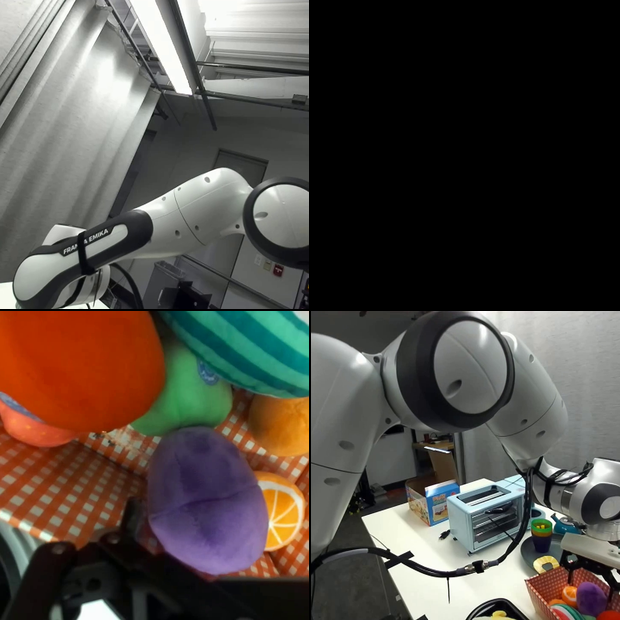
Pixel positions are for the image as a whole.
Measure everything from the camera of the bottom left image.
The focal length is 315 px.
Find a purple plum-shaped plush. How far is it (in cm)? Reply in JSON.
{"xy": [207, 495], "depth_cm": 14.3}
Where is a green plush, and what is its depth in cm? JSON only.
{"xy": [186, 392], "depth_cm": 17.0}
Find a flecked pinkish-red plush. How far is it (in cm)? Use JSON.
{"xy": [29, 429], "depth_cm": 17.9}
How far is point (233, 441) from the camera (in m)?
0.244
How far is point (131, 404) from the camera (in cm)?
13.4
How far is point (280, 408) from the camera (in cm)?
20.1
